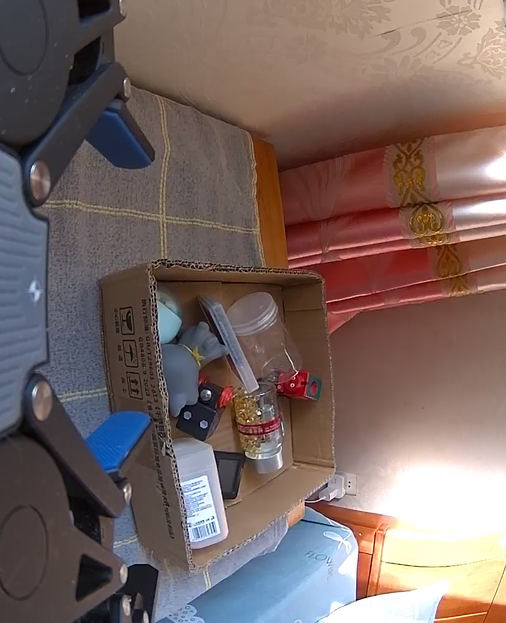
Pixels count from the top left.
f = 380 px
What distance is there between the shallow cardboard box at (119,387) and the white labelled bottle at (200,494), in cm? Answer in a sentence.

They're about 10.3 cm apart.

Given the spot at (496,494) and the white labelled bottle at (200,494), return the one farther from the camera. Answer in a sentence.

I think the spot at (496,494).

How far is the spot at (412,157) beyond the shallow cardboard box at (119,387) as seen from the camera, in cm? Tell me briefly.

17.7 cm behind.

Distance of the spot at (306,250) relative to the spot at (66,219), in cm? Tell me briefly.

~39.7 cm

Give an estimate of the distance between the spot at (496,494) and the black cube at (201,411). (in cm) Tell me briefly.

106.2 cm

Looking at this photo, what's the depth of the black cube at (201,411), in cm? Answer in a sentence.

The depth is 29.8 cm.

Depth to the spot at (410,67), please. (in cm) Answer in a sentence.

It's roughly 31.9 cm from the lens.

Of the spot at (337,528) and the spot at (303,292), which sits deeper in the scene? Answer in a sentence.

The spot at (337,528), it's more distant.

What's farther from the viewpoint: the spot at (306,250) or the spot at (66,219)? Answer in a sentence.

The spot at (306,250), it's more distant.

